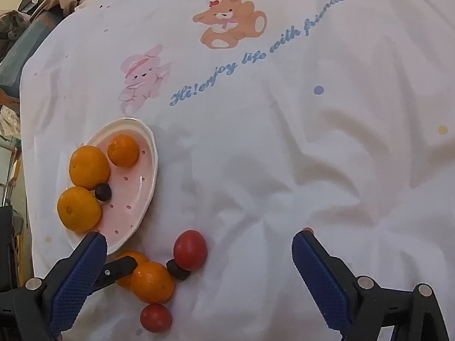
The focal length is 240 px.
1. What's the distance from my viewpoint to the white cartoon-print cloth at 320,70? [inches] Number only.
8.1
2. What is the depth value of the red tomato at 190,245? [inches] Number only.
8.1
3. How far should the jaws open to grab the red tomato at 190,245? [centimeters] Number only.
3.1
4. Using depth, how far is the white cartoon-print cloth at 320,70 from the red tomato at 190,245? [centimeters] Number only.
21.2
